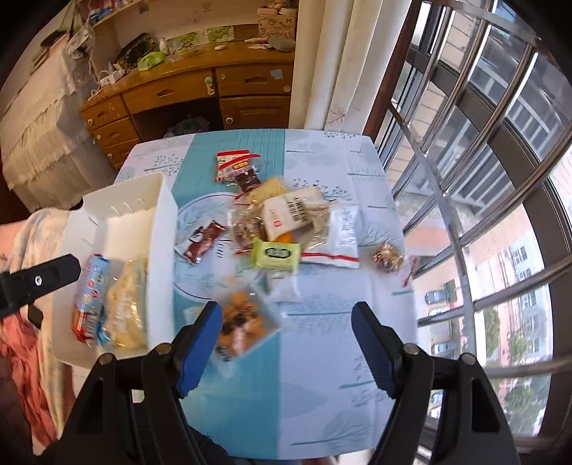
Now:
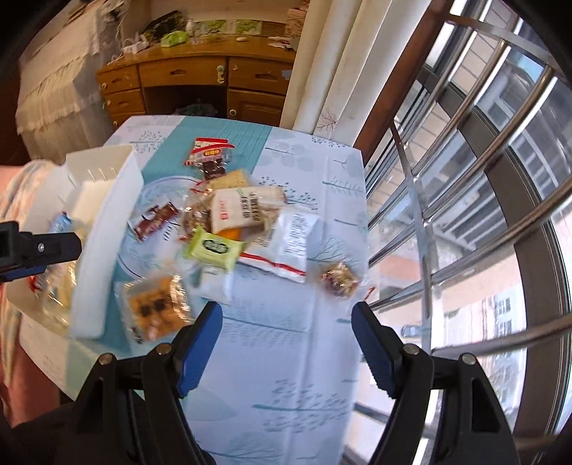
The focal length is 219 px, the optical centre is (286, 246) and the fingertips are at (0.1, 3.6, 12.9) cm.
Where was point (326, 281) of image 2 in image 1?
[378, 262]
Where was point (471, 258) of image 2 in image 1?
[489, 219]
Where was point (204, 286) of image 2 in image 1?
[275, 291]
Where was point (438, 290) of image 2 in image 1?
[467, 250]
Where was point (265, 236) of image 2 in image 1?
[322, 233]
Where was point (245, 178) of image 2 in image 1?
[282, 184]
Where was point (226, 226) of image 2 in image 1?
[281, 232]
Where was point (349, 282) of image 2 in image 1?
[396, 258]
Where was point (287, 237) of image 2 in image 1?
[340, 231]
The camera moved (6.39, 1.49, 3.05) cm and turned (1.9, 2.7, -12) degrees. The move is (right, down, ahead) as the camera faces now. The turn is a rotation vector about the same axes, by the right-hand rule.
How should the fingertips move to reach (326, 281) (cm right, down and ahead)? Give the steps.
Same point in image 1: (378, 262)
Lens distortion: too large to triangulate
Estimated depth ≈ 32.1 cm
Right of the camera = (x − centre x) × depth ÷ focal length = (326 − 286) × 32.1 ÷ 219 = 5.9 cm
Down from the camera = (y − centre y) × depth ÷ focal length = (281 − 246) × 32.1 ÷ 219 = 5.1 cm
From the fingertips = (right, down, depth) − fingertips = (5.9, 5.1, 32.1) − (0.1, 3.6, 12.9) = (5.8, 1.5, 19.2) cm
Is that point where the fingertips would close? no
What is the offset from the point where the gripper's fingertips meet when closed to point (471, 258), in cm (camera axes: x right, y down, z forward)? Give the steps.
Same point in image 1: (489, 219)
Lens distortion: too large to triangulate
Estimated depth ≈ 20.4 cm
Right of the camera ≈ 23.3 cm
Down from the camera ≈ 1.5 cm
From the fingertips = (right, down, depth) − fingertips = (23.3, 1.5, 20.4) − (0.1, 3.6, 12.9) = (23.2, -2.1, 7.5) cm
Is that point where the fingertips would close? no
